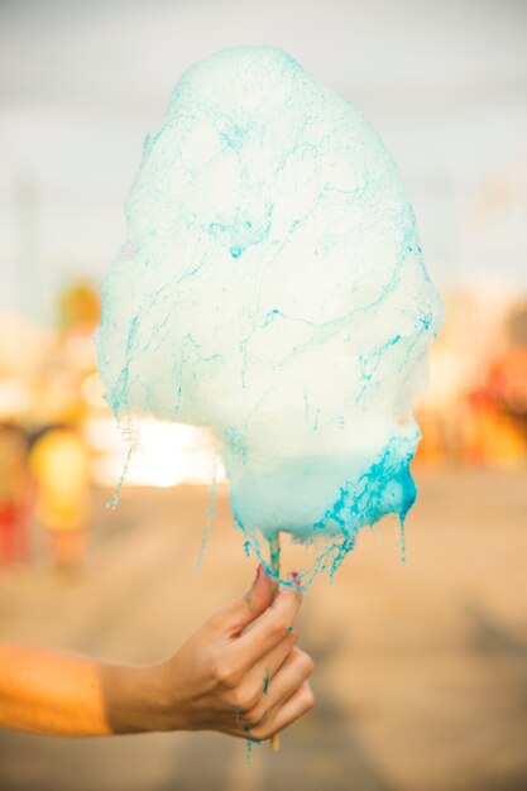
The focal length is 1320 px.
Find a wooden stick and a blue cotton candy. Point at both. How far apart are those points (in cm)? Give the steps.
Wooden stick: at (277, 571), depth ~ 94.2 cm
Blue cotton candy: at (274, 297), depth ~ 95.6 cm
Difference across the image ~ 19.7 cm
Depth difference = 95.6 - 94.2 = 1.4 cm
Distance = sqrt(difference across the image**2 + depth difference**2) = sqrt(19.7**2 + 1.4**2) = 19.7 cm
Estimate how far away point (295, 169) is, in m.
0.968
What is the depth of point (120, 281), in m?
0.987
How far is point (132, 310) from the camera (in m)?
0.983
